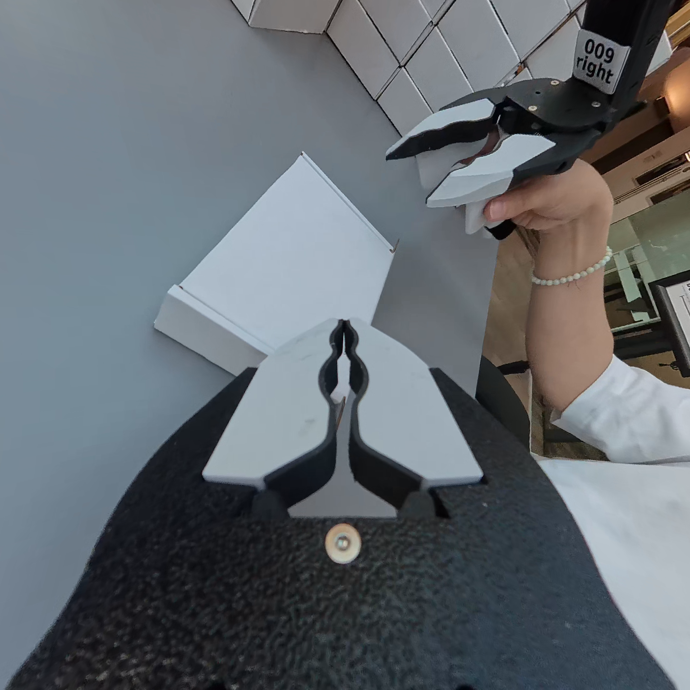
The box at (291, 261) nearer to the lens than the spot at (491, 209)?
yes
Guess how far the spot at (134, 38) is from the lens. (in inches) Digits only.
9
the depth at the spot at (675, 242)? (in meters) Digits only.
2.73
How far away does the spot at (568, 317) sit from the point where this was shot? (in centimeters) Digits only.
31
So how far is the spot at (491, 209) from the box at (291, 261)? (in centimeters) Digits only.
17
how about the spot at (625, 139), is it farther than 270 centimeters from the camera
yes
